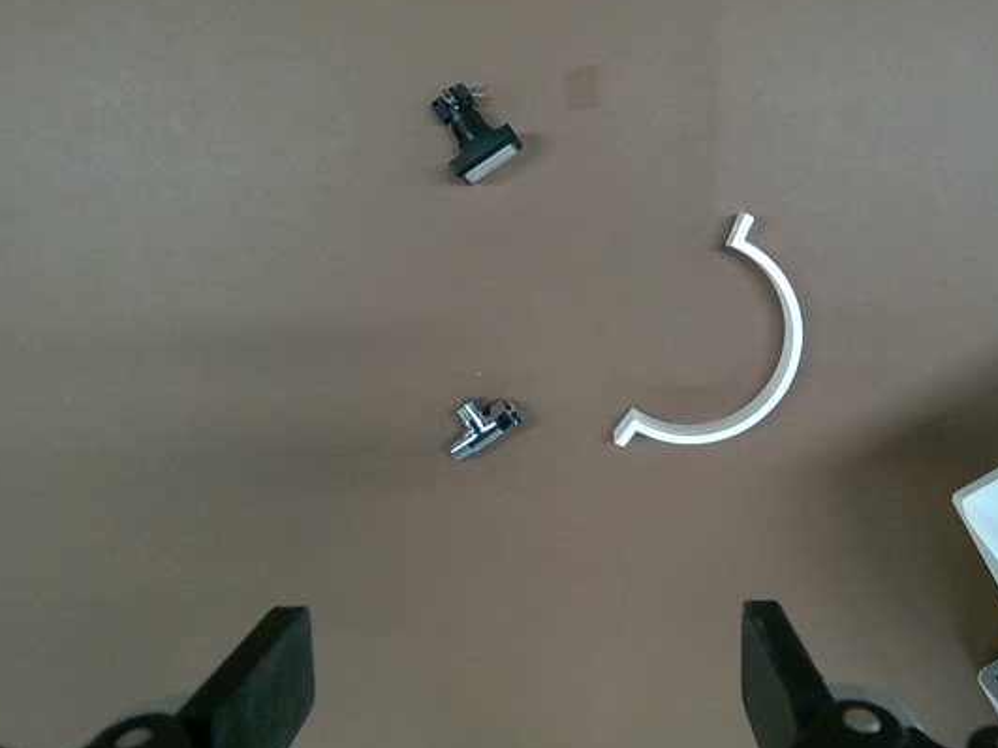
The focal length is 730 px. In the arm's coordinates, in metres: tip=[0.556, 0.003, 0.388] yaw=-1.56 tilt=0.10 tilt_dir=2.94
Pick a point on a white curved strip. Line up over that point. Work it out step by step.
White curved strip: pixel (752, 412)
Going straight down, the gripper lands at: (574, 329)
Offset right in the picture: about 0.132 m
Offset up in the picture: about -0.062 m
Picture right, in the arm's axes = (cos(yaw), sin(yaw)) = (cos(-1.56), sin(-1.56)) = (0.011, -1.000)
Picture up, in the arm's axes = (-sin(yaw), cos(yaw)) = (1.000, 0.011)
Move = offset right * picture right + offset up * picture up = 0.132 * (0.011, -1.000) + (-0.062) * (1.000, 0.011) = (-0.061, -0.133) m
Target = tip + move = (0.556, 0.003) + (-0.061, -0.133) = (0.495, -0.130) m
Distance to move = sqrt((-0.061)^2 + (-0.133)^2) = 0.146 m
Lined up before the move (within 0.02 m)? 0.146 >= 0.02, so no
